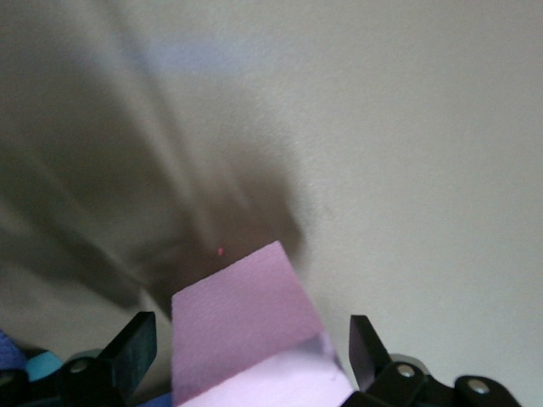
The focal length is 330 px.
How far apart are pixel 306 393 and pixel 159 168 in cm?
10.3

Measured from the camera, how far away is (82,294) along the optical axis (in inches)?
5.85

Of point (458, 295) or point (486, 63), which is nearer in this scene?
point (486, 63)

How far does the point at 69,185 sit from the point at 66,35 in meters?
0.053

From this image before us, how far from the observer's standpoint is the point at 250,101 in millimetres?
131

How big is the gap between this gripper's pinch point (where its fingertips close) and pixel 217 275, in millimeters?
34

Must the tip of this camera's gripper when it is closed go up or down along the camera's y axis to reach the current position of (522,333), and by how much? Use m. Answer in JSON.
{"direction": "down", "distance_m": 0.038}

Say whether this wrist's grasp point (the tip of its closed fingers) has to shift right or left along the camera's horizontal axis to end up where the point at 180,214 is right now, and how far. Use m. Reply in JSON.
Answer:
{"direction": "left", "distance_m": 0.031}

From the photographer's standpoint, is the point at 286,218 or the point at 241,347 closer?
the point at 241,347

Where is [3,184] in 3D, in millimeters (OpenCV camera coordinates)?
(-101, -8, 121)

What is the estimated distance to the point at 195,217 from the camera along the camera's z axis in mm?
147

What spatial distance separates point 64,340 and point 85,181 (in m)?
0.083

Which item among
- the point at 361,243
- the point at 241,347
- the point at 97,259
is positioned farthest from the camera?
the point at 361,243

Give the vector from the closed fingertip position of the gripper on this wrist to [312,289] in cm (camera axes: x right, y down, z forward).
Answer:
(3.2, -1.7, 1.8)

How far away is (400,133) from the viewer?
0.155 metres

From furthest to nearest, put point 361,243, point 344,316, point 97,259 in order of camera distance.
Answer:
point 344,316 → point 361,243 → point 97,259

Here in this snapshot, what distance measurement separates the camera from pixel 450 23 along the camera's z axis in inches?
5.44

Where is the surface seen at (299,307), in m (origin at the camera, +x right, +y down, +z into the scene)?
(0.009, 0.036, 0.120)

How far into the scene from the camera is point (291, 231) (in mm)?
163

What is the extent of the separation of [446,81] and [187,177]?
124 millimetres

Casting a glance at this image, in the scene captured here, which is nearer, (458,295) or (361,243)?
(361,243)

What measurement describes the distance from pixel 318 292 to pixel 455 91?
0.122 m

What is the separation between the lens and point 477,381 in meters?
0.096

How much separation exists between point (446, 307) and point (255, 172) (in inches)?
6.57

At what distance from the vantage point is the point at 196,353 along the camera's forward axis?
12.1 cm

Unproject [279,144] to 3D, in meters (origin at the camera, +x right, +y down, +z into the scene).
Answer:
(0.002, -0.027, 0.142)

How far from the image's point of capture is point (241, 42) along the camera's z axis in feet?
0.399
